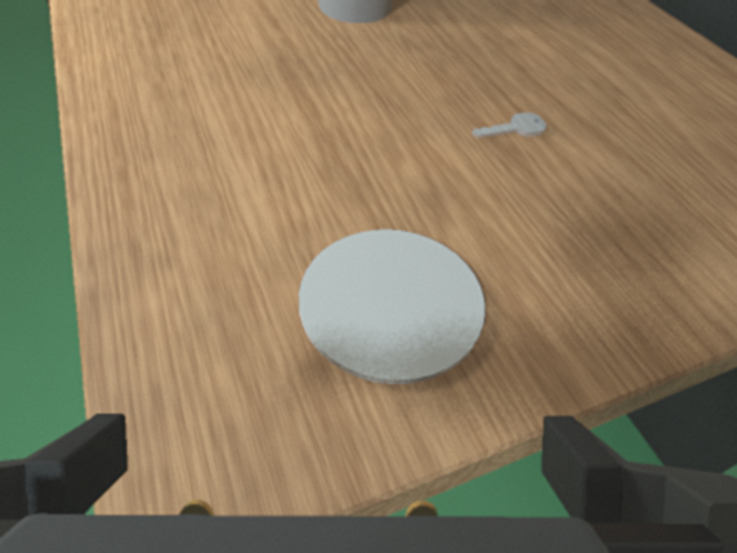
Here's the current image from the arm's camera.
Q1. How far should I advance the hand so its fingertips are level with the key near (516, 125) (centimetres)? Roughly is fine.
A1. 24 centimetres

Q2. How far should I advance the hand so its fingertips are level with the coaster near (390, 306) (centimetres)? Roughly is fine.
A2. 13 centimetres

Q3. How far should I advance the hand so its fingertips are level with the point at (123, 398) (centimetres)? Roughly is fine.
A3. 9 centimetres

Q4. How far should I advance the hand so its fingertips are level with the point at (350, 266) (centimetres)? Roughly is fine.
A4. 14 centimetres

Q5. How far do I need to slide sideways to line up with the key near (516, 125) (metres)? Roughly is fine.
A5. right 0.10 metres

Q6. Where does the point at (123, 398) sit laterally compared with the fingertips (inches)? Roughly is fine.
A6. left 4 inches

